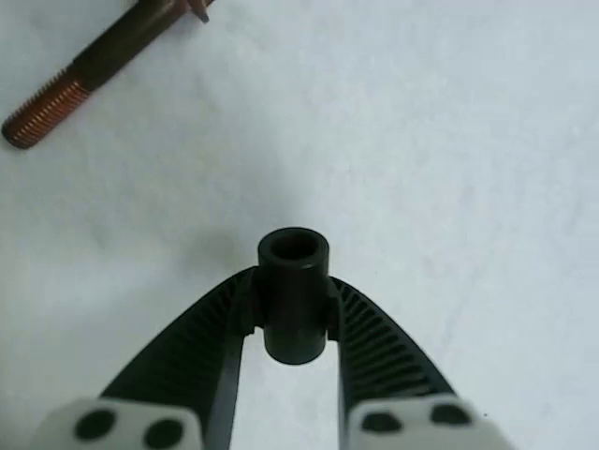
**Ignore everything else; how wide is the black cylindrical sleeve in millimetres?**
22

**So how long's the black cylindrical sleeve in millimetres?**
42

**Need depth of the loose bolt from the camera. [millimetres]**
123

